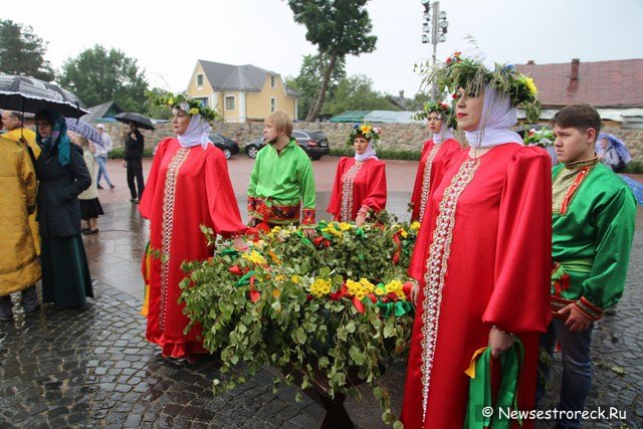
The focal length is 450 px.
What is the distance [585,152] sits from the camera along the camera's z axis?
2740mm

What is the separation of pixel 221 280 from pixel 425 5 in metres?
17.8

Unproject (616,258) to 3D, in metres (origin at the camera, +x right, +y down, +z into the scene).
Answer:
(1.61, 0.24, 2.45)

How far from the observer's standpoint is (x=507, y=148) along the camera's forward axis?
2.14 m

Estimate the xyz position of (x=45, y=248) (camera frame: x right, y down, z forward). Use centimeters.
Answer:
(-300, 37, 487)

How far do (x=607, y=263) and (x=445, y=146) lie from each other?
321cm

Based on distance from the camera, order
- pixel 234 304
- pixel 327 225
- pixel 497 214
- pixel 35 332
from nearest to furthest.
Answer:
pixel 497 214 → pixel 234 304 → pixel 327 225 → pixel 35 332

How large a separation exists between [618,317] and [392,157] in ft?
73.9

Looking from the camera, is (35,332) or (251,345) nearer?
(251,345)

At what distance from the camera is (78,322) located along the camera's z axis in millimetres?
4574

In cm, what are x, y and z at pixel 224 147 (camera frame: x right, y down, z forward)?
(-575, -399, 2650)

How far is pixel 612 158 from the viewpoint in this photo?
812 centimetres

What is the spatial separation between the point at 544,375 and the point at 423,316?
38.2 inches

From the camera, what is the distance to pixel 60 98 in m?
4.61

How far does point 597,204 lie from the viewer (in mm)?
2557

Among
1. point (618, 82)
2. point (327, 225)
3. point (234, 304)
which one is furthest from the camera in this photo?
point (618, 82)

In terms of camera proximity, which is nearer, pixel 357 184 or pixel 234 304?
pixel 234 304

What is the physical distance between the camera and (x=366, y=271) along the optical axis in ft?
11.9

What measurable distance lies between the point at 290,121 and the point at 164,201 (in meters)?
1.50

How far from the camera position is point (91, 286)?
5.24 metres

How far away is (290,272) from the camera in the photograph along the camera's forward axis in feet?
8.63

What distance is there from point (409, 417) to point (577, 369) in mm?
1197

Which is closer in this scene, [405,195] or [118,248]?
[118,248]
